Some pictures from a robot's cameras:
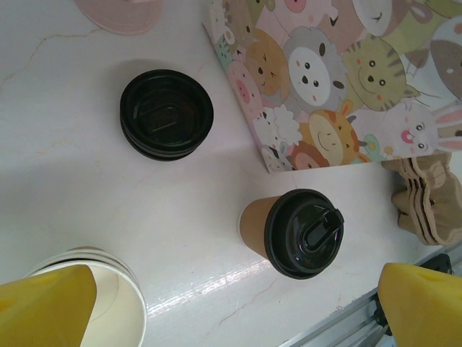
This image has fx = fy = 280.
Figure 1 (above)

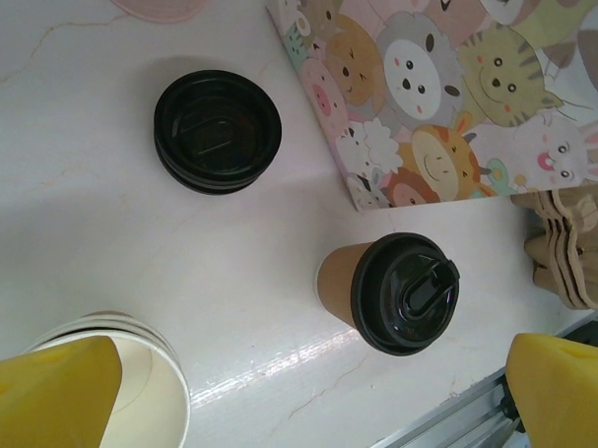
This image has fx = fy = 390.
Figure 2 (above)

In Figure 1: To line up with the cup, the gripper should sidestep left.
